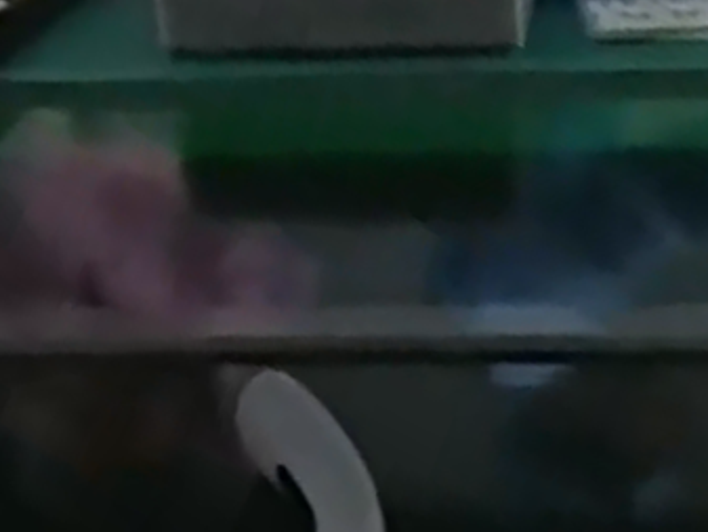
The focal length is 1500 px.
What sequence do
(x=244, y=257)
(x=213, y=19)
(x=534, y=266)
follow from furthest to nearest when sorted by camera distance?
(x=244, y=257) > (x=534, y=266) > (x=213, y=19)

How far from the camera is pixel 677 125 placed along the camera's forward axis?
4.750ft

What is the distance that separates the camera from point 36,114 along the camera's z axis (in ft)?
5.477

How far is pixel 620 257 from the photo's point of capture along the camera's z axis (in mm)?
1549

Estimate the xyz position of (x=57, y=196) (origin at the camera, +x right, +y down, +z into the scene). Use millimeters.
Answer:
(-342, -80, 1774)

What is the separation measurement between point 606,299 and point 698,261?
0.351 feet

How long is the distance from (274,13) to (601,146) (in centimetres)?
33.9

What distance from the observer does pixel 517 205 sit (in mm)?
1471

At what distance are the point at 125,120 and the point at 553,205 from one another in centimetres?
52.7

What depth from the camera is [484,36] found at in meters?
1.350

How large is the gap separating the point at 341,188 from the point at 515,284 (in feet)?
0.710

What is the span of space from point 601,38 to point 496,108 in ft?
0.396

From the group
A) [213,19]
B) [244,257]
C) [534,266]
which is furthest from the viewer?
[244,257]

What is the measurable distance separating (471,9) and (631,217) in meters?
0.308

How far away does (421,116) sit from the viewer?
1.405 metres

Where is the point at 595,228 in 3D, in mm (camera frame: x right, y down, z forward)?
(246, -39, 1518)

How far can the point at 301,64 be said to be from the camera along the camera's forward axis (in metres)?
1.369

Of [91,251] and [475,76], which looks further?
[91,251]

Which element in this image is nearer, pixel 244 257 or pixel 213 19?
pixel 213 19

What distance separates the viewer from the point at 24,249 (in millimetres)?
1810

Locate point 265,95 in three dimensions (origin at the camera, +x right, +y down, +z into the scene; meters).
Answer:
(-0.079, -0.154, 1.375)

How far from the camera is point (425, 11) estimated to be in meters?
1.370

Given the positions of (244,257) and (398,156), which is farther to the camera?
(244,257)
